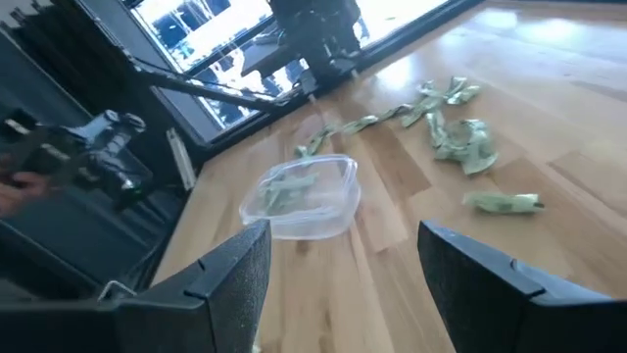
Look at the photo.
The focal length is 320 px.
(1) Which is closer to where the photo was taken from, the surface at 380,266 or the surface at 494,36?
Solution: It looks like the surface at 380,266 is nearer.
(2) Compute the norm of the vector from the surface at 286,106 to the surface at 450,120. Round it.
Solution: Somewhere around 0.43 meters.
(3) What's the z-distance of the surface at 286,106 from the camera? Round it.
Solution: 0.74 meters, roughly.
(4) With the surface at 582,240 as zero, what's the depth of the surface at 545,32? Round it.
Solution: 0.23 meters more distance.
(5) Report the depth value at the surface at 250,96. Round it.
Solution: I'd estimate 0.76 meters.
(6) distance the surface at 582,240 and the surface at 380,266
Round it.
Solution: Roughly 0.14 meters in a straight line.
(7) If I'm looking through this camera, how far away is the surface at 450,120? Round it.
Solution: 0.39 meters.
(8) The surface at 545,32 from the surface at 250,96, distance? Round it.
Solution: Estimated: 0.58 meters.
